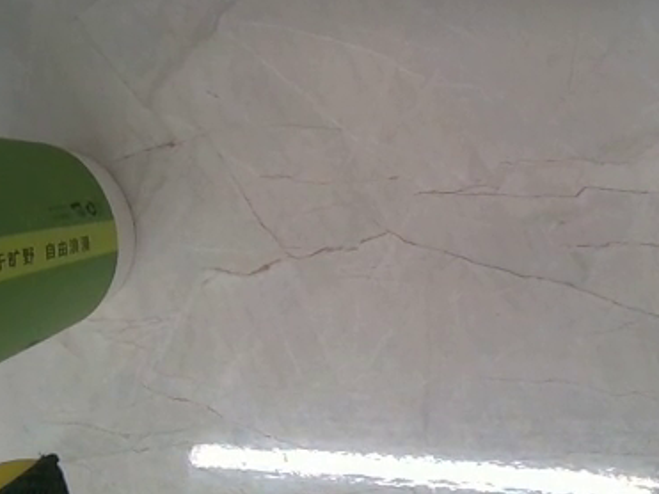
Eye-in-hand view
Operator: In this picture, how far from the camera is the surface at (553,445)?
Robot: About 21.5cm from the camera.
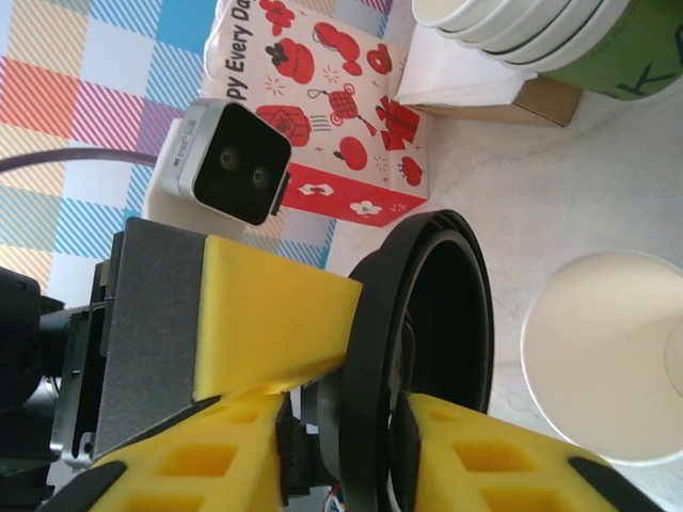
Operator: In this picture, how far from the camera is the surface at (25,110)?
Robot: About 58.5cm from the camera.
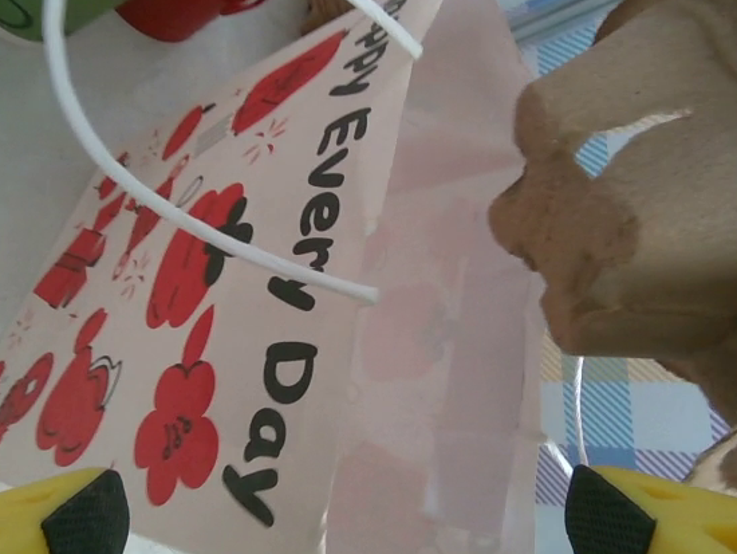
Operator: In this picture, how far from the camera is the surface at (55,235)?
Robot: About 31.3cm from the camera.
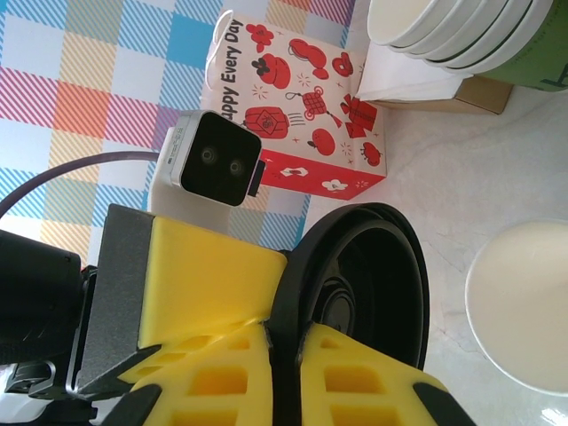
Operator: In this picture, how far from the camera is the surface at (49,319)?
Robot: About 17.8cm from the camera.
